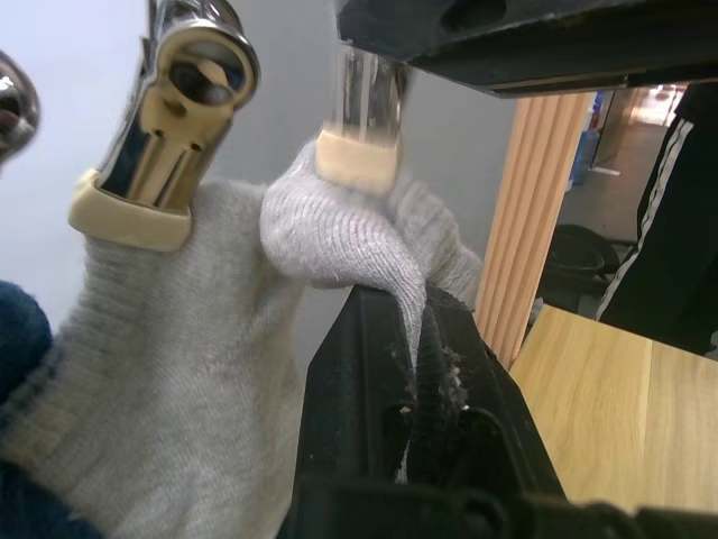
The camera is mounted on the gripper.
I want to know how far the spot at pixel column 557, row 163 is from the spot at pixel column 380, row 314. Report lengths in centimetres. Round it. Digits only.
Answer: 28
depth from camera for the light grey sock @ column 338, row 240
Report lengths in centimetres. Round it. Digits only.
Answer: 9
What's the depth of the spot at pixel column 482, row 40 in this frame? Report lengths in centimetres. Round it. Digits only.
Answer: 7
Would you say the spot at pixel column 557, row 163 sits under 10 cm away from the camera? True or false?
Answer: false
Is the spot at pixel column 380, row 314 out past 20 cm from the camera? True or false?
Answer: false
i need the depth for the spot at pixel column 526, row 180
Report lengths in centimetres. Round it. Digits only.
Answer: 32
